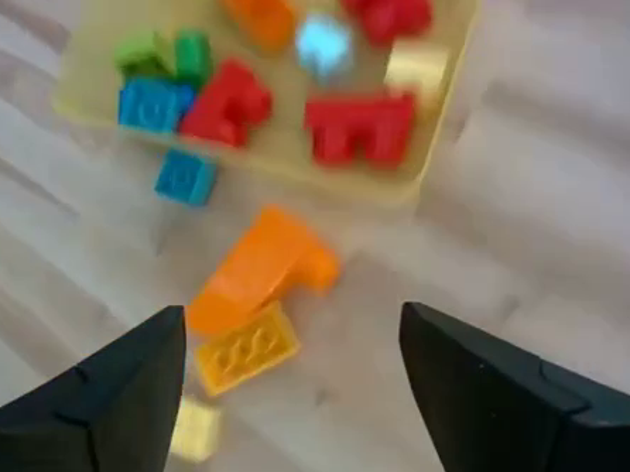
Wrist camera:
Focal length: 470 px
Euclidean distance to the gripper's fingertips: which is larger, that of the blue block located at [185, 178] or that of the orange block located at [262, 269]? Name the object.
the blue block
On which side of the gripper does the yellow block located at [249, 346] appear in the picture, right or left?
left
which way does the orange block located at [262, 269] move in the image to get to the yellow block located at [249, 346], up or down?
down
